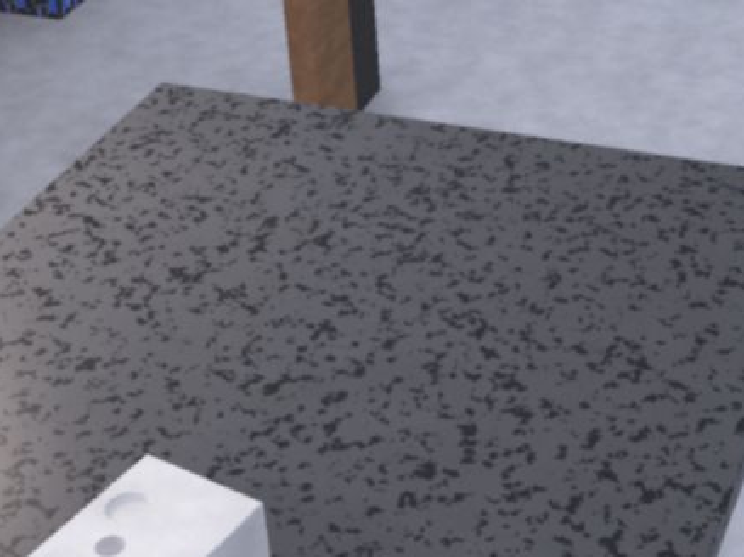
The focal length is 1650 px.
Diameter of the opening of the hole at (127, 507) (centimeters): 3.3 centimeters
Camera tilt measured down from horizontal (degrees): 34°
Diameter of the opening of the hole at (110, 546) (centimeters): 2.2 centimeters
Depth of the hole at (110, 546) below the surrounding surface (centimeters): 0.9 centimeters
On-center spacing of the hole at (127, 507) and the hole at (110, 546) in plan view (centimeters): 3.9 centimeters
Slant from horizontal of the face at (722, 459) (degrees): 0°
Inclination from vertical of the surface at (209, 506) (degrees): 90°
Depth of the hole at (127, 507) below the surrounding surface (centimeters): 0.4 centimeters
